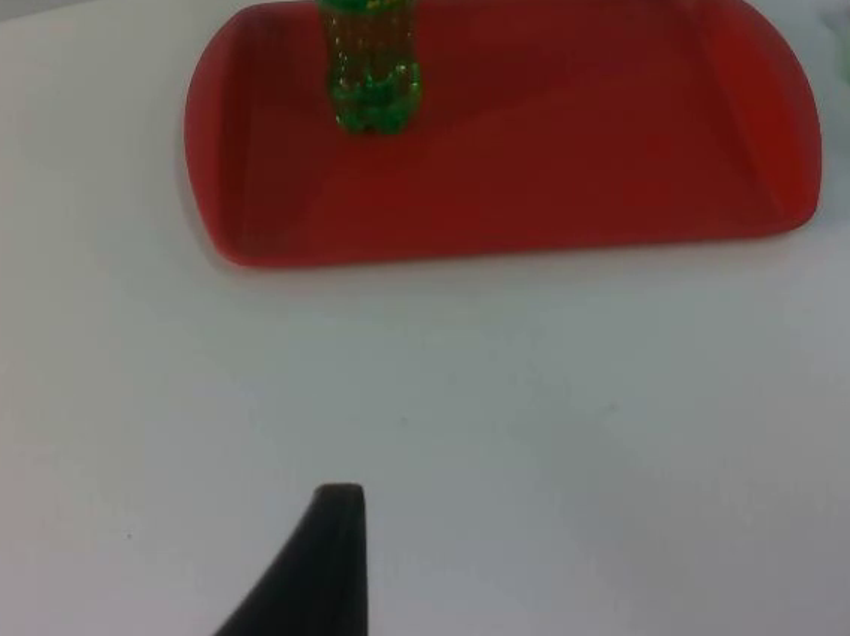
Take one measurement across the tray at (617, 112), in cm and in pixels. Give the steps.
Real size ~ 37.9 cm
Edges: (185, 141), (812, 100)
Size in pixels = sqrt((812 - 185)**2 + (141 - 100)**2) = 628 px
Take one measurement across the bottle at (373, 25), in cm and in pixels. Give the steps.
Real size ~ 5.3 cm
Edges: (323, 28), (413, 23)
Size in pixels = sqrt((413 - 323)**2 + (28 - 23)**2) = 90 px
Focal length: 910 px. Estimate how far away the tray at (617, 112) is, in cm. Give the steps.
Distance = focal length * real size / size in pixels = 910 * 37.9 / 628 = 54.9 cm
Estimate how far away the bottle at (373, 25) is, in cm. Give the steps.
Distance = focal length * real size / size in pixels = 910 * 5.3 / 90 = 53.6 cm
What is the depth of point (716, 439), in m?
0.443
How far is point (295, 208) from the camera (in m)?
0.549
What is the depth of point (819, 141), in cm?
54.1
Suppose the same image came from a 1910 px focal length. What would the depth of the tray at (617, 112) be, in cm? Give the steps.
Distance = focal length * real size / size in pixels = 1910 * 37.9 / 628 = 115.3 cm
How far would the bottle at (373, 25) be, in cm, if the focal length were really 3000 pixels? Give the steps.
Distance = focal length * real size / size in pixels = 3000 * 5.3 / 90 = 176.7 cm
